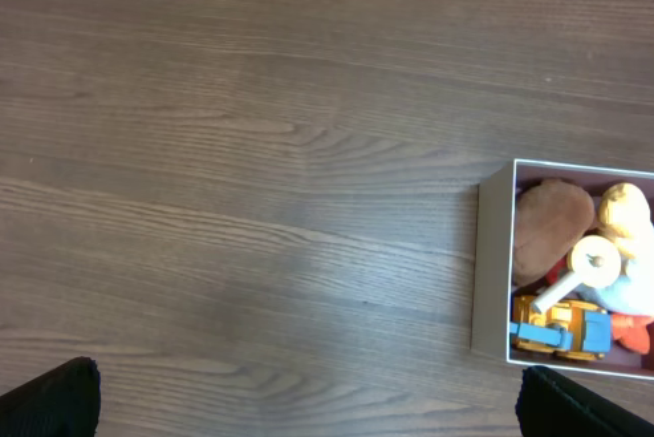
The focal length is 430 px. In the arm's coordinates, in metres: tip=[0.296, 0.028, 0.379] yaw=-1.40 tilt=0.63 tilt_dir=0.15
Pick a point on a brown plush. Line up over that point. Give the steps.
Brown plush: pixel (553, 219)
Going straight down, the gripper lands at: (305, 320)
Error right in the picture ≈ 0.242 m
Error up in the picture ≈ 0.101 m
Picture right, in the arm's axes = (cos(yaw), sin(yaw)) = (cos(-1.40), sin(-1.40)) = (0.170, -0.985)
Picture up, in the arm's axes = (-sin(yaw), cos(yaw)) = (0.985, 0.170)
Move = error right · picture right + error up · picture up = 0.242 · (0.170, -0.985) + 0.101 · (0.985, 0.170) = (0.141, -0.221) m
Target = tip + move = (0.296, 0.028) + (0.141, -0.221) = (0.437, -0.193) m
Distance to move = √(0.141² + (-0.221)²) = 0.262 m
Lined up to begin with (within 0.02 m)? 0.262 ≥ 0.02, so no
